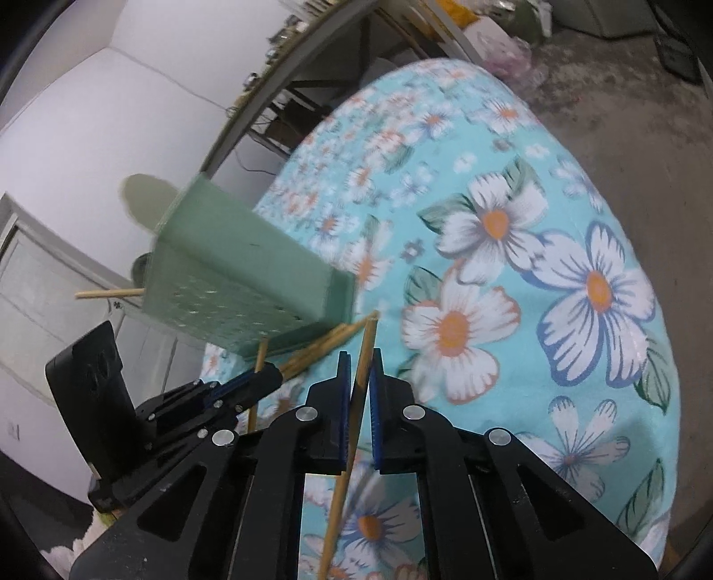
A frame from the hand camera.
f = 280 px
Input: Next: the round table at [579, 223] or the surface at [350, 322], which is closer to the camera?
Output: The round table at [579, 223]
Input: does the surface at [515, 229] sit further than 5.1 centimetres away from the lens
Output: Yep
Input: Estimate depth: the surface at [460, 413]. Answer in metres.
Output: 0.110 metres
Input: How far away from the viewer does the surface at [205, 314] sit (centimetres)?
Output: 20.5 centimetres
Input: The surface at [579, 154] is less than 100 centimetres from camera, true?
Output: Yep
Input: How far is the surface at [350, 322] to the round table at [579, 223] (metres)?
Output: 0.160 metres
